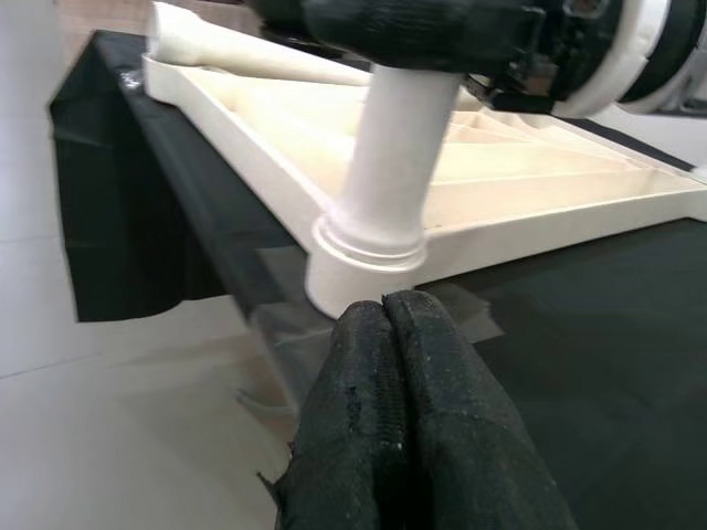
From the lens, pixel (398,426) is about 6 cm away.
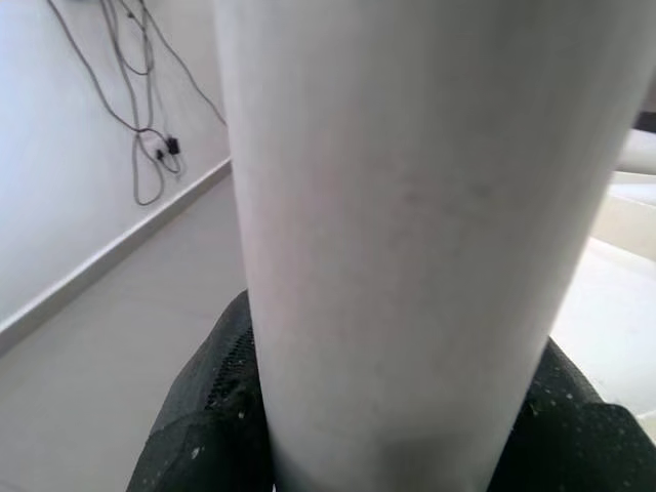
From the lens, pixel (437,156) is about 4 cm away.
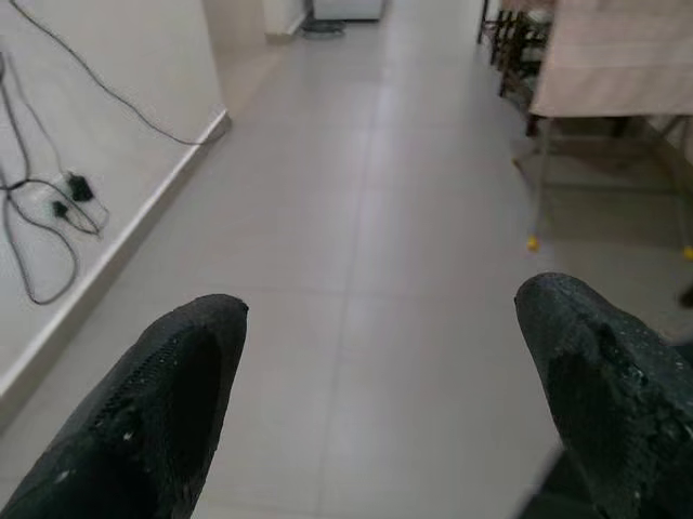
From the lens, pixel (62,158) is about 96 cm away.
